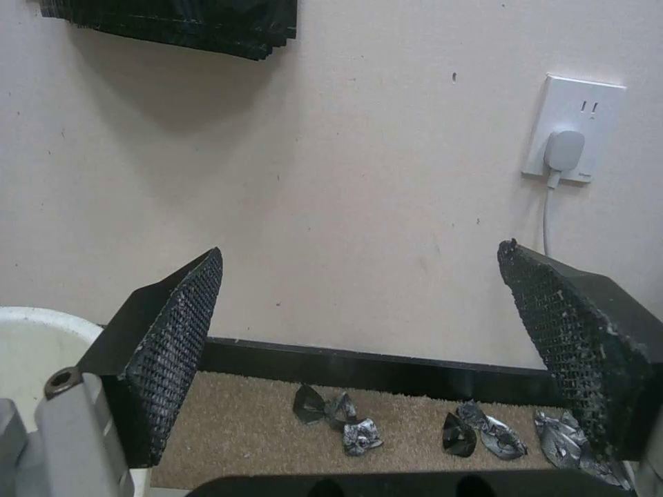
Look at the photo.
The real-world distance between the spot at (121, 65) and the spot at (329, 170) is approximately 26.5 cm.
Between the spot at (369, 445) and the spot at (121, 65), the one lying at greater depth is the spot at (369, 445).
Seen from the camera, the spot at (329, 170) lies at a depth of 43.4 cm.
